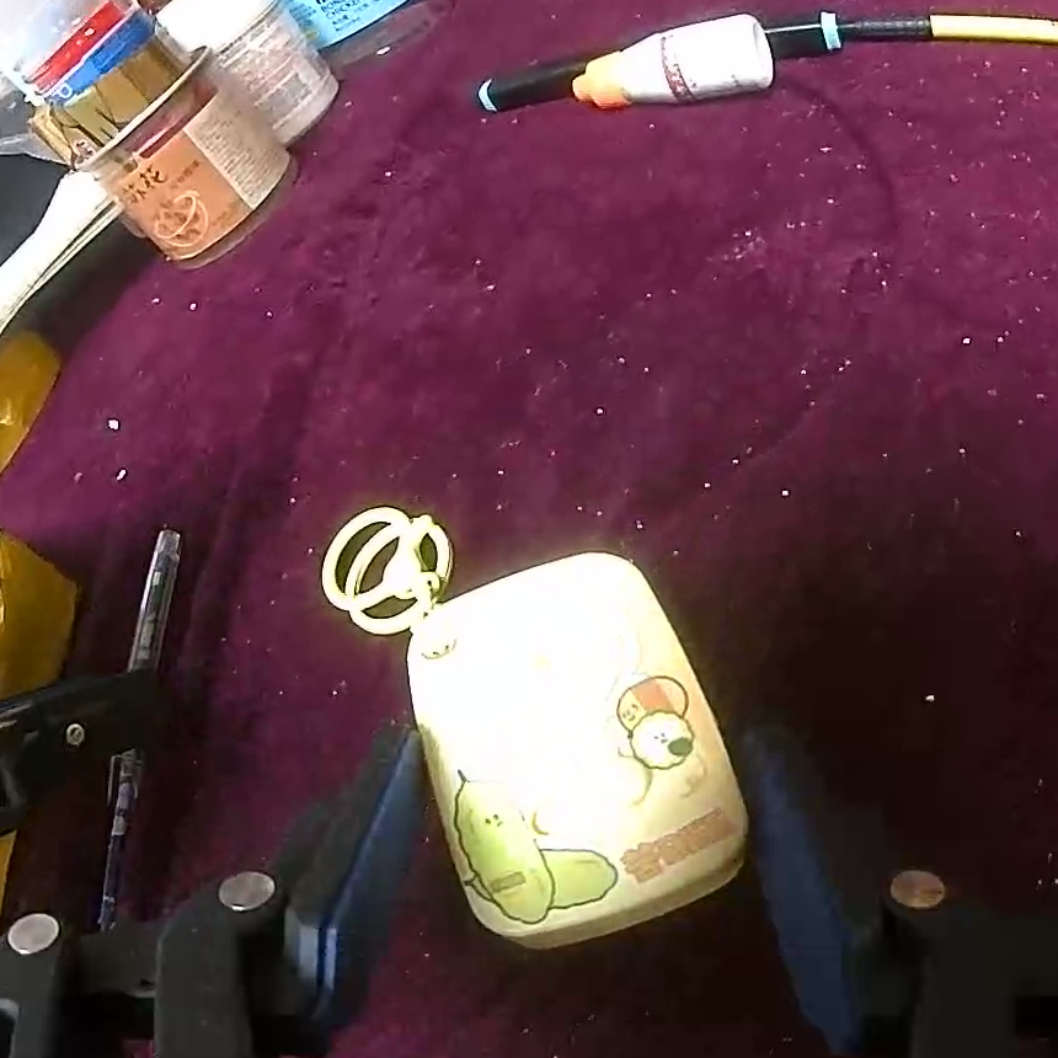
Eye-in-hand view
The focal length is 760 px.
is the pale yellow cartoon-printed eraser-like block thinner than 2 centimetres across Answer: no
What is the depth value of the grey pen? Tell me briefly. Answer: The grey pen sits 20 centimetres from the camera.
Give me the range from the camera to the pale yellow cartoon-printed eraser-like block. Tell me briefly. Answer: The pale yellow cartoon-printed eraser-like block lies at roughly 11 centimetres from the camera.
